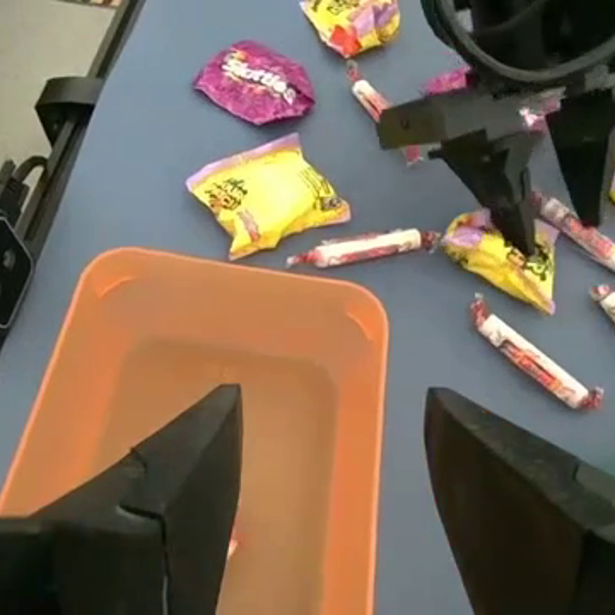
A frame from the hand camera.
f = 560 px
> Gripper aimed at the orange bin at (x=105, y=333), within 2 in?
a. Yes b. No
b
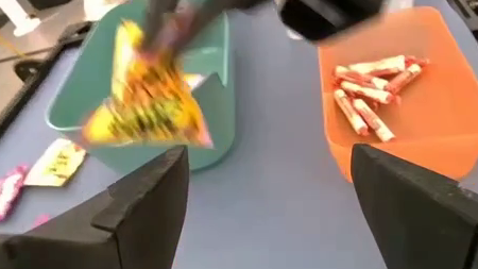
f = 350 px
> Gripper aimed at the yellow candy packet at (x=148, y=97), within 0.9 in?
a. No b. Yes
a
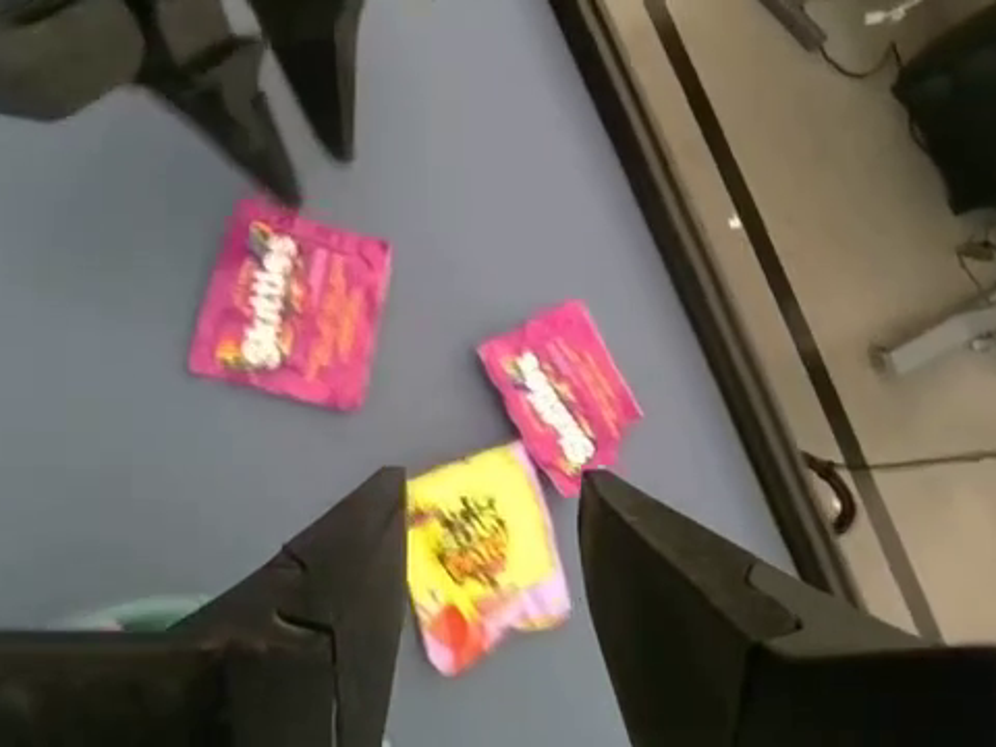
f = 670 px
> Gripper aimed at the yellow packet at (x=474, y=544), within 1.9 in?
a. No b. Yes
a
